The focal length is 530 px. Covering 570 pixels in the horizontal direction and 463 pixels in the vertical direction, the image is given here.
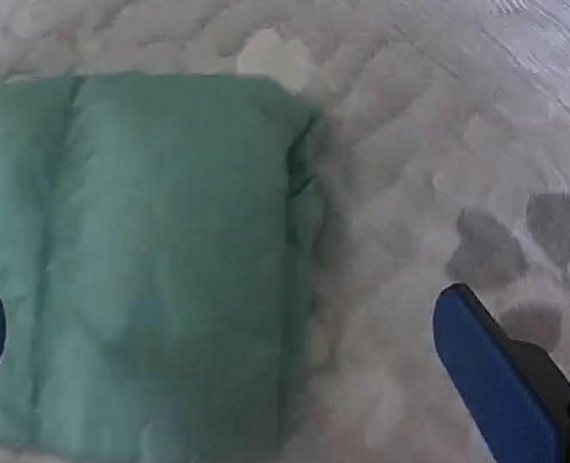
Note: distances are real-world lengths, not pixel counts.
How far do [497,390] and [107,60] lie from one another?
0.151 meters

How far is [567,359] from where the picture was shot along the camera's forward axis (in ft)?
0.451

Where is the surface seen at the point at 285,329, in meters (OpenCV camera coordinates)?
(0.001, 0.028, 0.147)

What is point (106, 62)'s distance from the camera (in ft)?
0.534

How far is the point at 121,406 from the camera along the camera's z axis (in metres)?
0.137

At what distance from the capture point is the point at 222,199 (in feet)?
0.462

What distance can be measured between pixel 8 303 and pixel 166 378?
5.6 cm

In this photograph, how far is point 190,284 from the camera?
0.455 ft

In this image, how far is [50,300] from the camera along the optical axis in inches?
5.64

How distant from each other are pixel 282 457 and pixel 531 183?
10.6 centimetres

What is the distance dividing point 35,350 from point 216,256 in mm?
63

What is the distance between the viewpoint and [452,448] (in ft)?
0.455

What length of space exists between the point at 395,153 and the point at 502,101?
38 millimetres

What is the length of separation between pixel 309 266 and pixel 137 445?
0.231ft

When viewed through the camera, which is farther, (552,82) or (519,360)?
(552,82)

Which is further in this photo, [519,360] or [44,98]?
[44,98]

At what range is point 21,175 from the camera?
0.149 m

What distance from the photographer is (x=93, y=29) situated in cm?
16.4

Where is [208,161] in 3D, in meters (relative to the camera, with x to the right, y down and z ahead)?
(-0.021, -0.019, 0.141)

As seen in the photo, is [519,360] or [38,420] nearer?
[519,360]

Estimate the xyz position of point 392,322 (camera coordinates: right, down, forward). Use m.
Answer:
(0.030, 0.026, 0.145)
